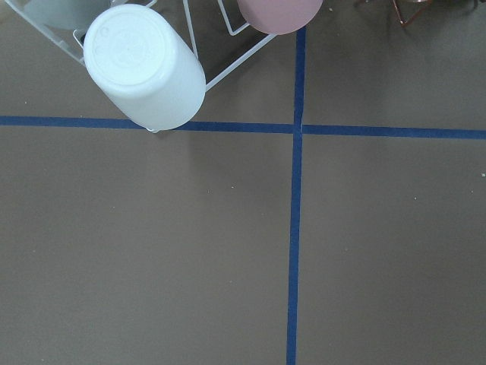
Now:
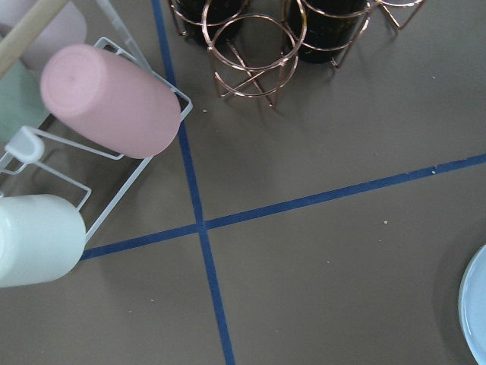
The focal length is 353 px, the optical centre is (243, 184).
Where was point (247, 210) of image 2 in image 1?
[348, 124]
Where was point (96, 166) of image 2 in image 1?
[205, 38]
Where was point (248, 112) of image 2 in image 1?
[376, 23]
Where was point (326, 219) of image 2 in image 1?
[425, 155]
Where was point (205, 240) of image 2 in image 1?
[298, 144]
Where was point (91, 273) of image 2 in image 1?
[177, 145]
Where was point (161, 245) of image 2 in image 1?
[252, 137]
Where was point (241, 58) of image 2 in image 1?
out of view
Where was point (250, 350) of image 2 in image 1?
[315, 259]
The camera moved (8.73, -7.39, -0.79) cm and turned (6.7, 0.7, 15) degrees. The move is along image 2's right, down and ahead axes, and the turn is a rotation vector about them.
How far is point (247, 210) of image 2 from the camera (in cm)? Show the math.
Same point in image 1: (348, 124)
Lens distortion: small
Corrected for the turn = (348, 124) rotated by (-6.7, -0.7, -15) degrees = (328, 142)
Parallax in x = 328 - 247 = 81 px
Pixels from centre = 328 - 243 = 85 px
Depth = (focal length * move right - pixels from centre * move ahead) / parallax = (353 * 8.73 - 85 * (-0.79)) / 81 = (3081.69 - (-67.15)) / 81 = 3148.84 / 81 = 38.9 cm
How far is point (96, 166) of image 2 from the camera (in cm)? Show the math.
Same point in image 1: (205, 38)
Lens distortion: small
Corrected for the turn = (205, 38) rotated by (-6.7, -0.7, -15) degrees = (172, 98)
Parallax in x = 172 - 96 = 76 px
Pixels from centre = 172 - 243 = -71 px
Depth = (focal length * move right - pixels from centre * move ahead) / parallax = (353 * 8.73 - (-71) * (-0.79)) / 76 = (3081.69 - 56.09) / 76 = 3025.6 / 76 = 39.8 cm
